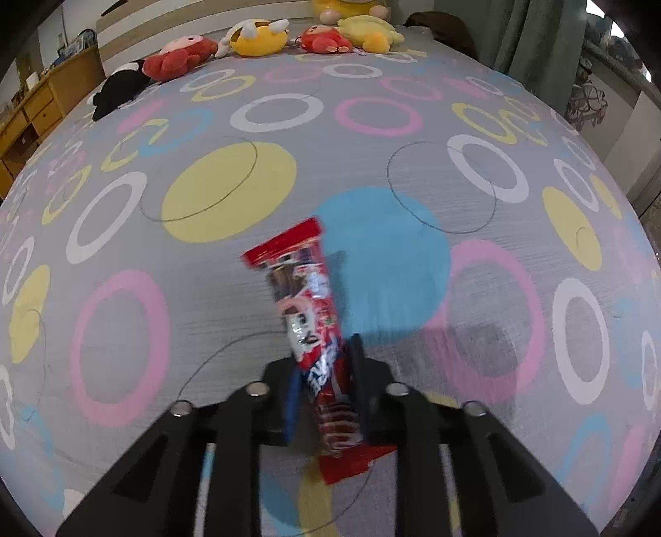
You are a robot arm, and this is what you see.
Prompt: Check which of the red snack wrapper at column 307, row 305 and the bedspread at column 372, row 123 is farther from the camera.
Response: The bedspread.

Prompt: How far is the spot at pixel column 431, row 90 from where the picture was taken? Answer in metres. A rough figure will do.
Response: 0.29m.

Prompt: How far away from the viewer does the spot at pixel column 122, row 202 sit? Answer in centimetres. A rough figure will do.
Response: 17cm.

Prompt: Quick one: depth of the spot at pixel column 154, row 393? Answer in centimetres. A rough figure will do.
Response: 10cm.

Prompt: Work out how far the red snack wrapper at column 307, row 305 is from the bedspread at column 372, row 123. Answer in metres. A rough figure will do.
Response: 0.21m.

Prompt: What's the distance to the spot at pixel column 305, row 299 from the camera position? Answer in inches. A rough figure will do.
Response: 4in.

